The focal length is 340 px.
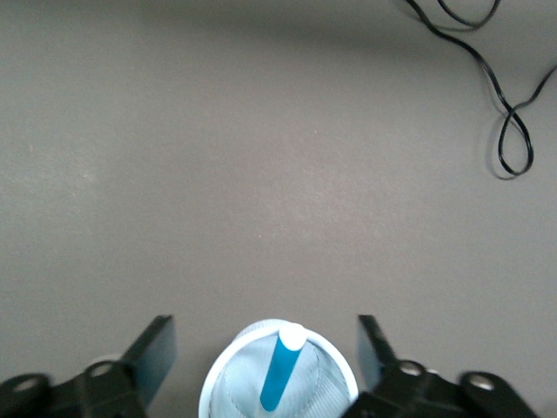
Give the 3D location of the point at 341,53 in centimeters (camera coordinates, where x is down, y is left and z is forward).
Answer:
(-16.4, -6.4, 35.1)

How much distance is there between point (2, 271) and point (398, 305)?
0.333 metres

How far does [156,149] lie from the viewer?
307mm

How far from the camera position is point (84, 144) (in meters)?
0.301

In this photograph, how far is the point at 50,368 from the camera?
0.259 meters

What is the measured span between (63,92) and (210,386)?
293mm

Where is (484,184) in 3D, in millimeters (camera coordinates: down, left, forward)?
(-26, -204, 334)

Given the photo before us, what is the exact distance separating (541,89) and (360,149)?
8.86 inches

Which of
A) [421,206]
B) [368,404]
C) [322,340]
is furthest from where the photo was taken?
[421,206]

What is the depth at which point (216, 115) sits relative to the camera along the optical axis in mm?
321

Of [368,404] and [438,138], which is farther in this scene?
[438,138]

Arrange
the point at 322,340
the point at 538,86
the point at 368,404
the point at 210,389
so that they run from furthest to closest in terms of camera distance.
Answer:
the point at 538,86
the point at 322,340
the point at 210,389
the point at 368,404

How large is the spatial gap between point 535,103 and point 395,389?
0.398 m

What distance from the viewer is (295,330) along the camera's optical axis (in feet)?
0.578

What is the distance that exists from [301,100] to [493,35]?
242 millimetres

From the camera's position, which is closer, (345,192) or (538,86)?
(345,192)

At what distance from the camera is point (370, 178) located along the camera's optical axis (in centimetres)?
32.3

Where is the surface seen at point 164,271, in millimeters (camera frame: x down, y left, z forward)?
(52, 99, 284)

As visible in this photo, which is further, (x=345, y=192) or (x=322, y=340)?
(x=345, y=192)

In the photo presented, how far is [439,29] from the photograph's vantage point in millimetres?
372

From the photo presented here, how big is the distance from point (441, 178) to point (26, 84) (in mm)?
403

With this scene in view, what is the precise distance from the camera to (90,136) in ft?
0.995

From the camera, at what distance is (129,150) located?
30.4 centimetres
